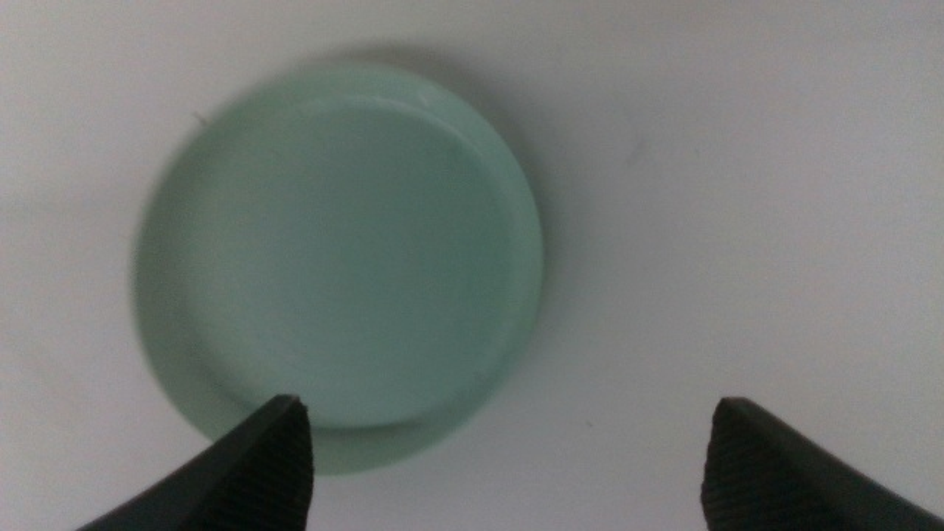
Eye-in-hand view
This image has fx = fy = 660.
Sideways adjustment for the mint green bowl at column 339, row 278 in cm? Answer: 6.7 centimeters to the left.
How far ahead of your fingertips is the mint green bowl, counting only the way the gripper faces in cm? Answer: About 18.8 centimeters.
